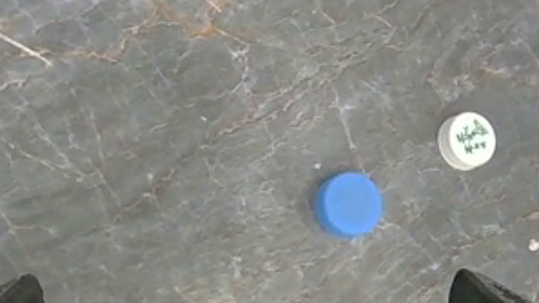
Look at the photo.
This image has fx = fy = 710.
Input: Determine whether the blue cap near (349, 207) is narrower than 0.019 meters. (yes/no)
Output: no
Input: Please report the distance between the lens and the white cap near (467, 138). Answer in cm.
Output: 38.1 centimeters
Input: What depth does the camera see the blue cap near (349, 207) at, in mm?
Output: 354 millimeters
